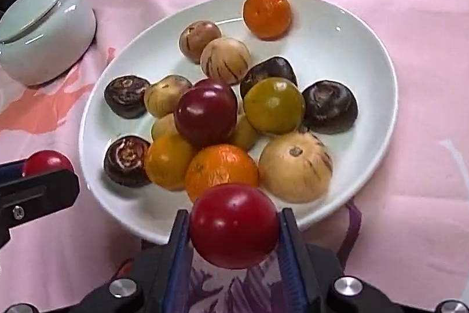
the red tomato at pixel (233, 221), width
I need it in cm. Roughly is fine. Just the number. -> 3
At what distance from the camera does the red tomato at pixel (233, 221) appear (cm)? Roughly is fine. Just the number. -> 11
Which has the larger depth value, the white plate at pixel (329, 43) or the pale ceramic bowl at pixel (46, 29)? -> pale ceramic bowl
